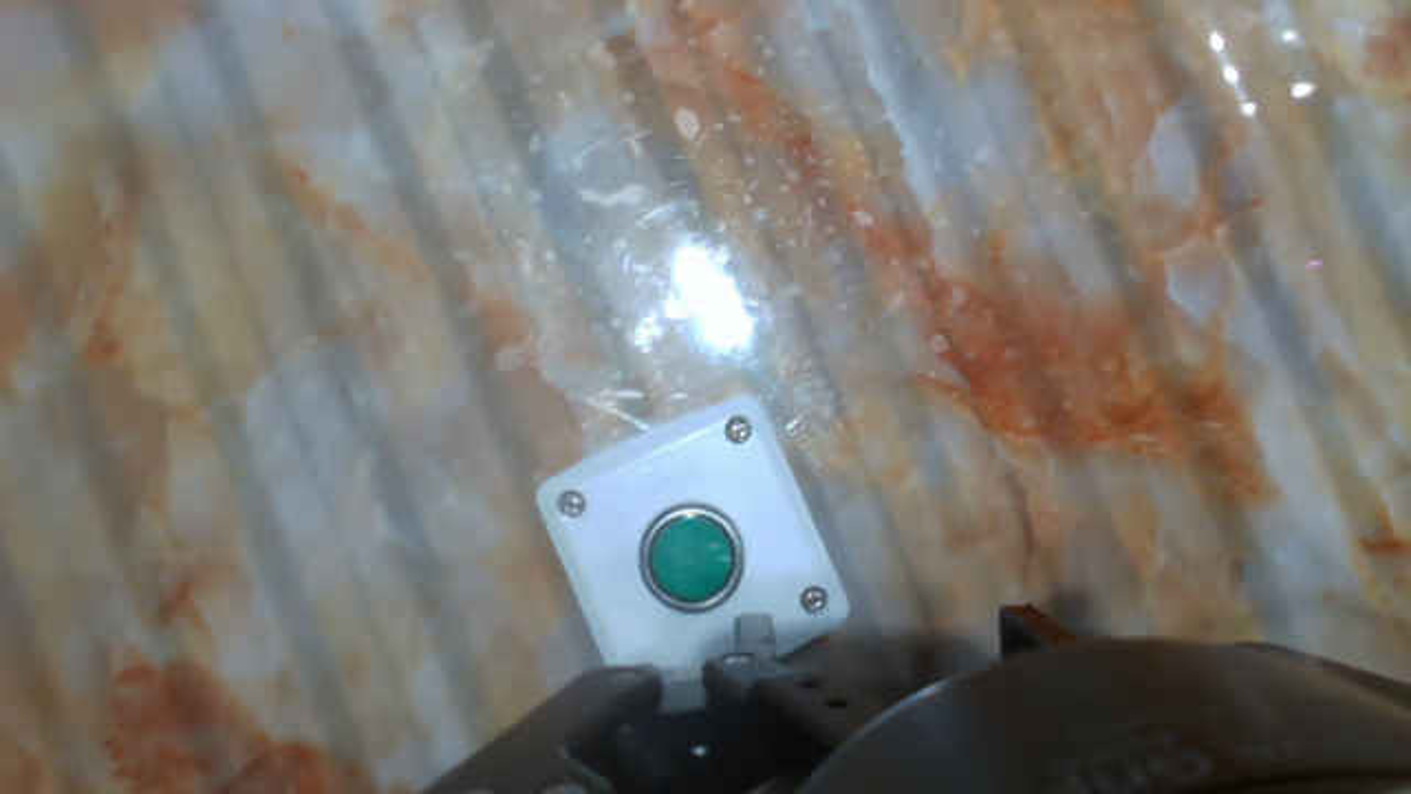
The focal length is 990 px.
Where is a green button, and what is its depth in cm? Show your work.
Pixel: (693, 559)
Endpoints: (655, 585), (726, 532)
Size in pixels = sqrt((726 - 655)**2 + (585 - 532)**2) = 89 px
Physical size ~ 2.4 cm
Depth = focal length * physical size / size in pixels = 990 * 2.4 / 89 = 26.7 cm
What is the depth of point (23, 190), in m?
0.355
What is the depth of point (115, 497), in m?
0.351
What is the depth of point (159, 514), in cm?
35.1
